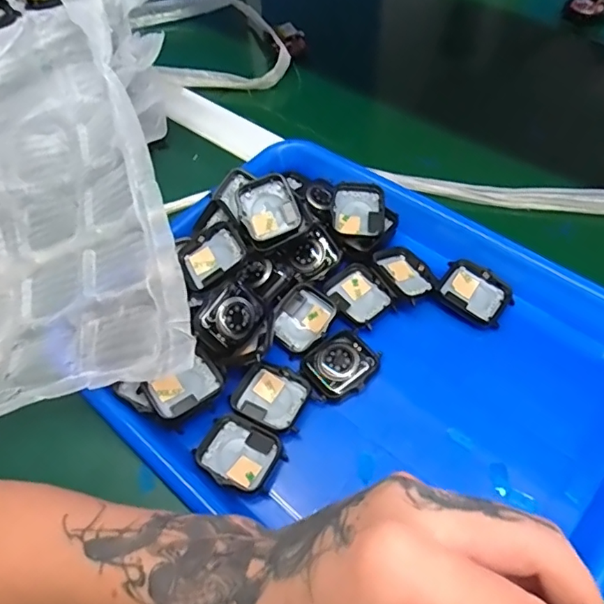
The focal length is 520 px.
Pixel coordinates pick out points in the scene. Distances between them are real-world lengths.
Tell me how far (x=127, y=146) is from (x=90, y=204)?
0.054m

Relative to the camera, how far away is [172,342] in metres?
0.300

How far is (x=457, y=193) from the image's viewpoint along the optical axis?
16.26 inches

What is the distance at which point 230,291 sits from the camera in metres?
0.317

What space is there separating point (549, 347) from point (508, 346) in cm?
2.3

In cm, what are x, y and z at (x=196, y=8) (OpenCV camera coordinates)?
(-11.6, -32.3, 57.8)

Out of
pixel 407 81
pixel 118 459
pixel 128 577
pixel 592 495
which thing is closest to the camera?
pixel 128 577

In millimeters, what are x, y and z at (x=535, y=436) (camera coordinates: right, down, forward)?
(133, 77, 299)

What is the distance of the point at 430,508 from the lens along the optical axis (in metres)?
0.172

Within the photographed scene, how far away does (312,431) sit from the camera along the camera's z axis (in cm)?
31.7

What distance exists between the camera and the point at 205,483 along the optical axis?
292 mm

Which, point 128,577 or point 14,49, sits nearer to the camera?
point 128,577

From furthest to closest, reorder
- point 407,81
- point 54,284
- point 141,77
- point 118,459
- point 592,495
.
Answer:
point 407,81
point 141,77
point 54,284
point 118,459
point 592,495

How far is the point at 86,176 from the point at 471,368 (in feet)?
0.941

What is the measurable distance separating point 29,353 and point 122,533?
0.161 metres

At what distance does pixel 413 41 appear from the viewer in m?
2.034

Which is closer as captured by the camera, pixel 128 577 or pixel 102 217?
pixel 128 577

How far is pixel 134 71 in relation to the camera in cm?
41.8

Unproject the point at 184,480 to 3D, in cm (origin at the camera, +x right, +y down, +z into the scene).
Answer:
(-6.6, 10.1, 29.6)

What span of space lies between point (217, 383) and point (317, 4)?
3.461 ft

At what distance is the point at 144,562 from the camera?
209 millimetres

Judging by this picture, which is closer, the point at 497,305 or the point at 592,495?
the point at 592,495
